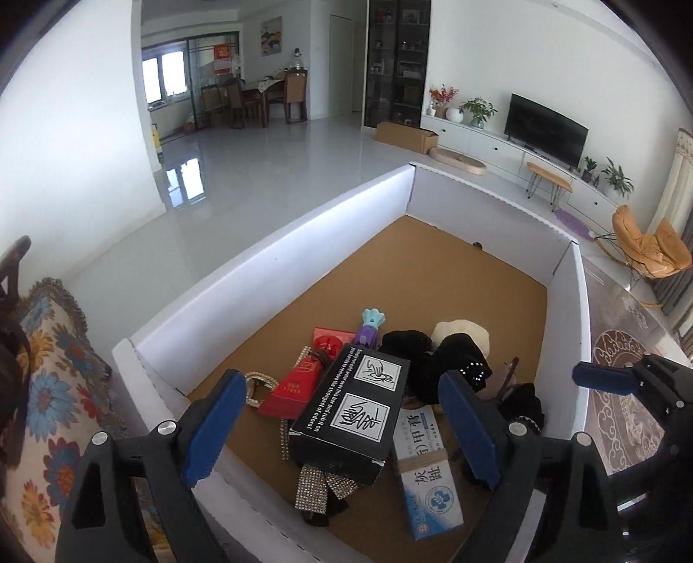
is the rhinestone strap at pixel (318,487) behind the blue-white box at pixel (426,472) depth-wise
No

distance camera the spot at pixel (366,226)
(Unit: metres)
0.369

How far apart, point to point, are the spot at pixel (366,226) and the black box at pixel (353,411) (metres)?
0.284

